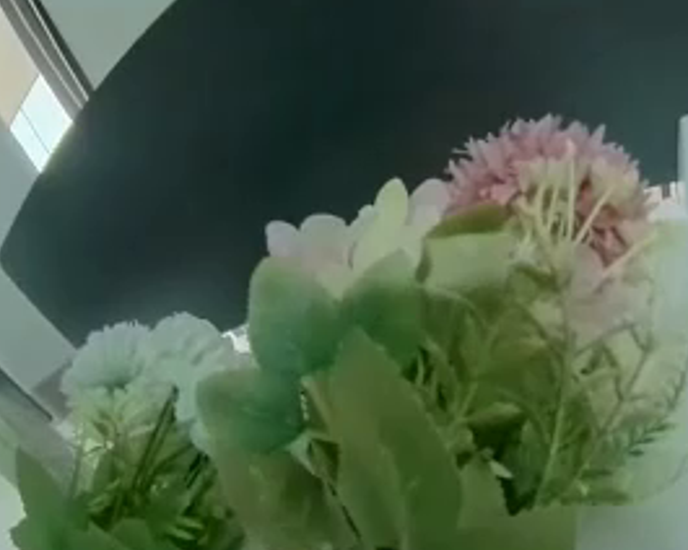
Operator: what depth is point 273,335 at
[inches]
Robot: 4.0
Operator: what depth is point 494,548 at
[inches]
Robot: 2.5
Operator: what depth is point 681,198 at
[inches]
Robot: 7.8
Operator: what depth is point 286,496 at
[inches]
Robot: 3.4
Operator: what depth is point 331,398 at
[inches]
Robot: 3.3
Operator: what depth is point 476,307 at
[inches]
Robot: 3.5
